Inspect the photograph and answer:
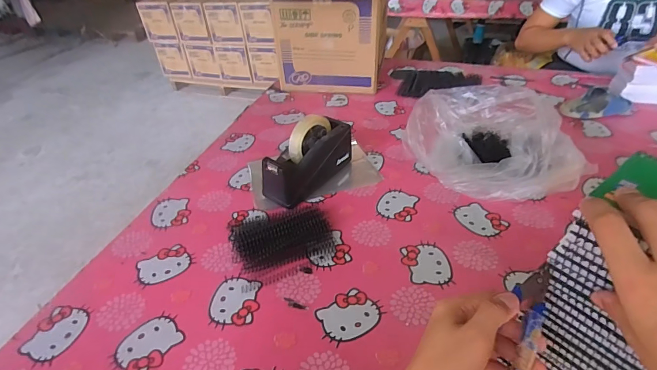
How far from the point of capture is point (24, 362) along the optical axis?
49.9 centimetres

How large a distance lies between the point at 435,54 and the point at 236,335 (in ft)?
7.308

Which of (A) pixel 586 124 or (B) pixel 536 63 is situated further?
(B) pixel 536 63

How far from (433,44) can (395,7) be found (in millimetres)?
376

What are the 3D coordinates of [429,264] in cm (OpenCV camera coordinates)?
(16.2, 12.8, 59.0)

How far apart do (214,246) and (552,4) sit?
1289 millimetres

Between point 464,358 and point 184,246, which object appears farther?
point 184,246

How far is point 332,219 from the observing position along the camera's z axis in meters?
0.676

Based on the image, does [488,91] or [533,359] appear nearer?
[533,359]

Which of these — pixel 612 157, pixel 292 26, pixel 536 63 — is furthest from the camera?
pixel 536 63

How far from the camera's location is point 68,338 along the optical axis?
20.62 inches

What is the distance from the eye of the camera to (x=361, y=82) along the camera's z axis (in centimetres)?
108.9

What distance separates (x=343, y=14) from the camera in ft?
3.173

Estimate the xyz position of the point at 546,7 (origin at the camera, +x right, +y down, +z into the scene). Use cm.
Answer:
(71.8, -58.4, 121.9)

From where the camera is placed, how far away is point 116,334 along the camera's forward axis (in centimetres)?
52.4

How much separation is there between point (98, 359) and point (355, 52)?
896 mm

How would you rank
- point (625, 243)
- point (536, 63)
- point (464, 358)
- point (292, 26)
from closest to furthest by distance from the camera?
point (625, 243)
point (464, 358)
point (292, 26)
point (536, 63)

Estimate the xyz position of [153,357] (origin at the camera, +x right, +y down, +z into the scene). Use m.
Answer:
(-0.234, 0.230, 0.494)

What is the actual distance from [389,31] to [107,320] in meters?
2.650

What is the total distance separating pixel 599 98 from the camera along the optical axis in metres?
0.939

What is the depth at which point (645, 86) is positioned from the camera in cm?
95.2

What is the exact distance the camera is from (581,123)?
2.990ft

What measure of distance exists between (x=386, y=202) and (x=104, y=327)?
0.501m
